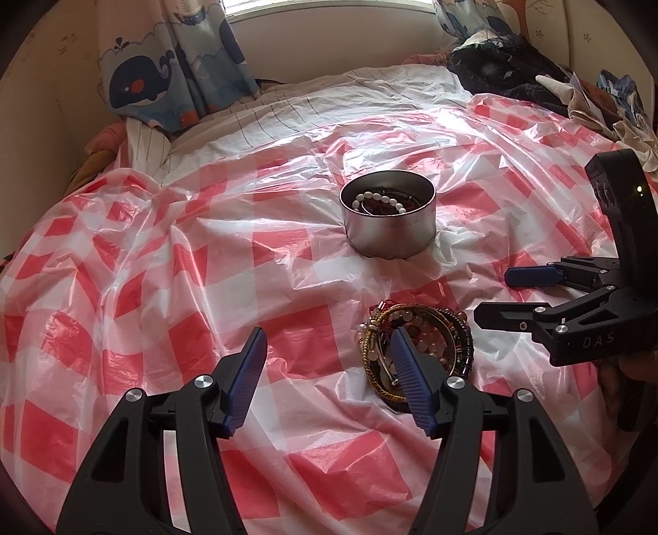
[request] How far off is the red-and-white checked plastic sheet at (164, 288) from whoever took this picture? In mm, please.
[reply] 222
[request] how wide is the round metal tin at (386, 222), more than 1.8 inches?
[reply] yes
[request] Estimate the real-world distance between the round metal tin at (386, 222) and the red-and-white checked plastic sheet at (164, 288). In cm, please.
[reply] 22.8
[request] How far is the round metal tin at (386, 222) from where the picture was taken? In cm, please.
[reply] 21.2
